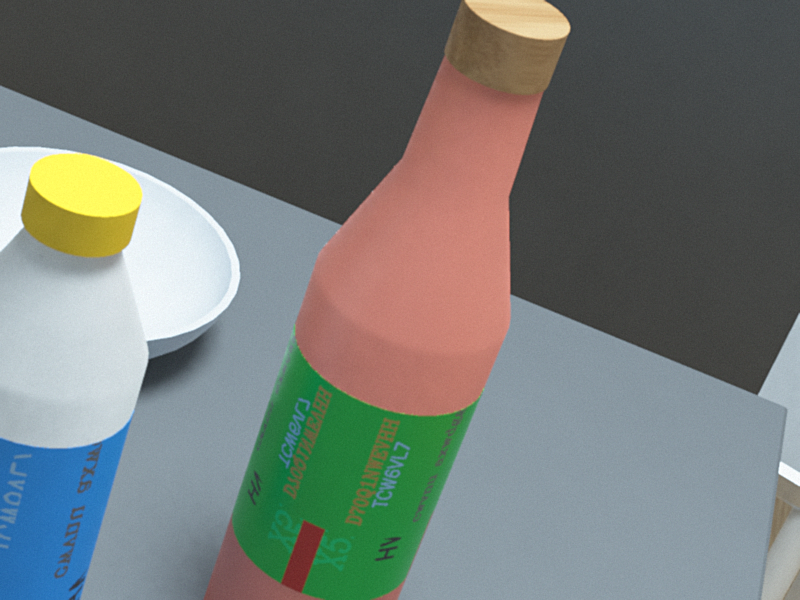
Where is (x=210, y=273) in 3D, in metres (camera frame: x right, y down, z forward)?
(-0.075, -0.010, 0.741)

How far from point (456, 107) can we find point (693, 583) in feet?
0.899

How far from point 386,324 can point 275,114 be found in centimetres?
50.5

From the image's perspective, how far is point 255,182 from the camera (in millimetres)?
1037

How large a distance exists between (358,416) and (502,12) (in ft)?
0.407

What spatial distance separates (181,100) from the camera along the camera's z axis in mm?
1024

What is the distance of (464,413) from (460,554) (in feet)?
0.460

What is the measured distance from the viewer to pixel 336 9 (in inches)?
38.43

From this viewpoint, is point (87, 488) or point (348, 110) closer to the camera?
point (87, 488)

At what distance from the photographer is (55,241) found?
0.483m

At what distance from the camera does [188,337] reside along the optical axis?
68.9 cm

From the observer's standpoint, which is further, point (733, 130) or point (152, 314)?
point (733, 130)

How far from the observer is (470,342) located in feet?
1.744

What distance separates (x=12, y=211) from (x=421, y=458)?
0.270 metres

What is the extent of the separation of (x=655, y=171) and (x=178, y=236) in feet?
1.024

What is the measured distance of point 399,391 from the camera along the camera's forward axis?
53.4 centimetres

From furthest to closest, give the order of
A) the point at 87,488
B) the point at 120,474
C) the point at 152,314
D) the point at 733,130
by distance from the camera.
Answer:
the point at 733,130, the point at 152,314, the point at 120,474, the point at 87,488

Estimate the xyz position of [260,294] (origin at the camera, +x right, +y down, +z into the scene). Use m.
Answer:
(-0.058, -0.002, 0.779)

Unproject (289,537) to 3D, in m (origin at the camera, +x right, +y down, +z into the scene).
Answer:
(-0.034, 0.072, 0.568)

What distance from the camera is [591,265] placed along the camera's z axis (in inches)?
39.71

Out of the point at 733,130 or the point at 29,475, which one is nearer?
the point at 29,475

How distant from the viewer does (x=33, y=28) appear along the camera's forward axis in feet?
3.367

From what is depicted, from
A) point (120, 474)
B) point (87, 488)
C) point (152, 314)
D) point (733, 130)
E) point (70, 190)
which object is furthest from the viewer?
point (733, 130)
